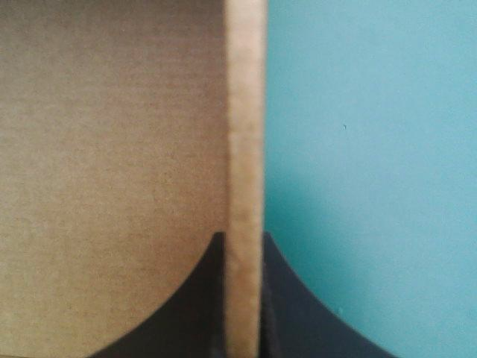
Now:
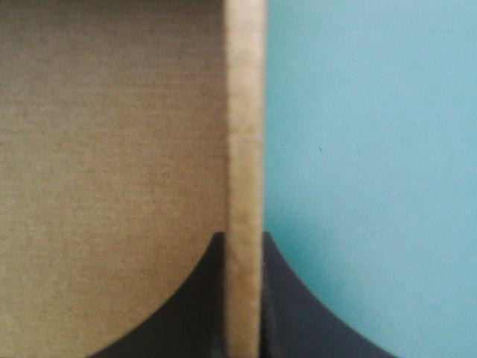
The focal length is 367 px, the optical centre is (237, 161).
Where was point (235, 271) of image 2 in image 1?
moved
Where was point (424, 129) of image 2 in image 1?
[471, 101]
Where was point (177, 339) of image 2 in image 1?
on the gripper
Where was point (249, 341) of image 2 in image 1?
moved
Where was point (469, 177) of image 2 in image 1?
out of view
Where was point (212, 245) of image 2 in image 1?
on the gripper
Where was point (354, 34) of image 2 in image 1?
out of view
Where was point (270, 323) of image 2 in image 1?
on the gripper
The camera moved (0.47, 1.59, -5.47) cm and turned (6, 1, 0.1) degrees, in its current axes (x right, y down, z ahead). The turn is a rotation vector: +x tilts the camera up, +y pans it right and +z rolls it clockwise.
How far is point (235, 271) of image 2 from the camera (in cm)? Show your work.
Match in image 1: it moved, so can't triangulate
Depth by eye: about 7.3 cm
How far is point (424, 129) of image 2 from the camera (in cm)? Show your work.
Match in image 1: (471, 101)
Lens distortion: small
With the camera's turn undone = (471, 101) rotated by (-6, -1, -0.1) degrees = (459, 140)
Disparity in x = 459 - 424 = 35 px
Pixels from centre = 459 - 237 = 222 px
Depth = (focal length * move right - pixels from centre * move ahead) / disparity = (367 * 0.47 - 222 * (-5.47)) / 35 = (172.49 - (-1214.34)) / 35 = 1386.83 / 35 = 39.6 cm
